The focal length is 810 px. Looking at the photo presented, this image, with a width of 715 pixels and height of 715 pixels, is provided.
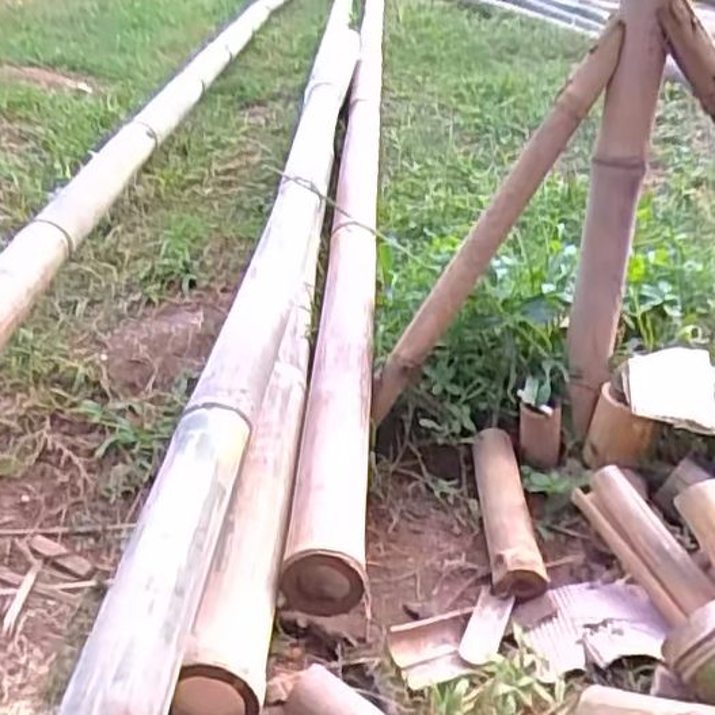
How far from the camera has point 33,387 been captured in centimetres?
107.4

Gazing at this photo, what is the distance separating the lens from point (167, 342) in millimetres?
1151

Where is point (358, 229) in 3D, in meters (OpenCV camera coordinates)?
(0.002, -0.193, 1.232)

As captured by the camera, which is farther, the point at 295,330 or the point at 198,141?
the point at 198,141

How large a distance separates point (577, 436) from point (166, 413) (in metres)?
0.51

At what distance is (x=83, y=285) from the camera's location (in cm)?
130.1

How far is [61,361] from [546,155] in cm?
69.9

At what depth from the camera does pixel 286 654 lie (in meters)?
0.77

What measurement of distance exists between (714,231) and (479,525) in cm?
73.2

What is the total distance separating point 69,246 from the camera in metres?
1.05

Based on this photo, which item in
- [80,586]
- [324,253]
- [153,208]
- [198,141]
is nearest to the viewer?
[80,586]

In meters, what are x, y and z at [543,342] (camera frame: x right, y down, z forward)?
(0.233, -0.019, 1.022)

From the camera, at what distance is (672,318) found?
1065 mm

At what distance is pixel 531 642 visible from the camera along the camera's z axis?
78.2cm

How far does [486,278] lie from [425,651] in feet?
1.34

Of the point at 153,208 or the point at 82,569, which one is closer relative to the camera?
the point at 82,569

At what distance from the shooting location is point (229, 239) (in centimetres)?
139.3

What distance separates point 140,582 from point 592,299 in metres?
0.60

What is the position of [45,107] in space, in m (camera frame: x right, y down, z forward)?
(-0.761, -0.609, 1.973)

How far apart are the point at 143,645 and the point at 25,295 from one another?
21.77 inches

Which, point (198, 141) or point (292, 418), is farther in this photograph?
point (198, 141)

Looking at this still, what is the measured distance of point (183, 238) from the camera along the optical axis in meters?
1.41

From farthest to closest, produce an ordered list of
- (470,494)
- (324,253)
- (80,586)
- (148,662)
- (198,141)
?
(198,141)
(324,253)
(470,494)
(80,586)
(148,662)
